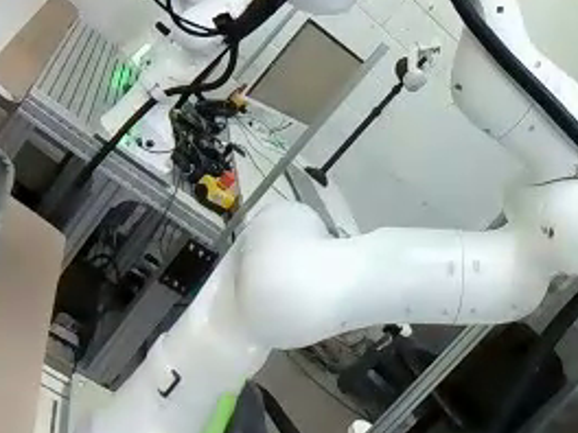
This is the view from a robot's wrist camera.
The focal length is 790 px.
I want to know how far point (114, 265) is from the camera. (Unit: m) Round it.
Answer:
2.7m
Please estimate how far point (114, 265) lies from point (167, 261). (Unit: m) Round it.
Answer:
0.7m
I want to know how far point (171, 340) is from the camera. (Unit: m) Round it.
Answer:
0.9m
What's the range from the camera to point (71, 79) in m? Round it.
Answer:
2.1m
